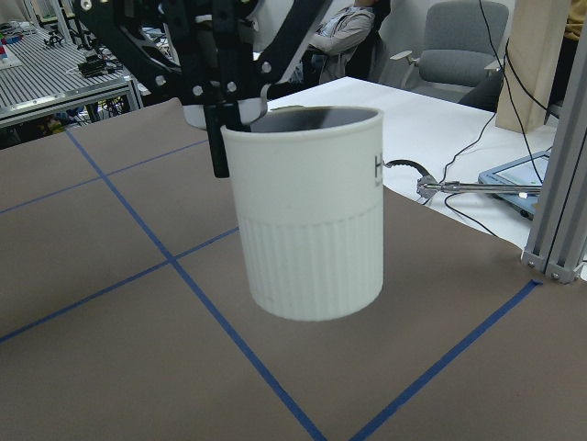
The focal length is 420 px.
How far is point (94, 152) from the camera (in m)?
1.083
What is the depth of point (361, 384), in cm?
46.1
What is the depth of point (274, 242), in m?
0.212
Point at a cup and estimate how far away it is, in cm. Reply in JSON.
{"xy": [306, 167], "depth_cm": 19.3}
